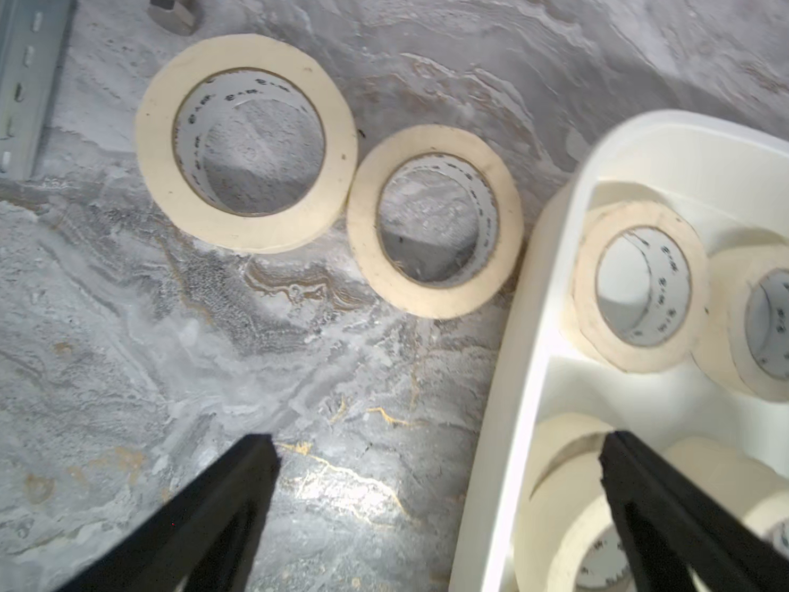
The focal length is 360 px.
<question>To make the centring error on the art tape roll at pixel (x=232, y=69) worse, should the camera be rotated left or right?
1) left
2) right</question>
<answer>2)</answer>
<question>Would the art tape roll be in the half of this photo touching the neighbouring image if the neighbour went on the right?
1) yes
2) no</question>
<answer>2)</answer>
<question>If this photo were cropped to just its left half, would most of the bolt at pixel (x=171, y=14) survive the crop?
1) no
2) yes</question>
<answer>2)</answer>
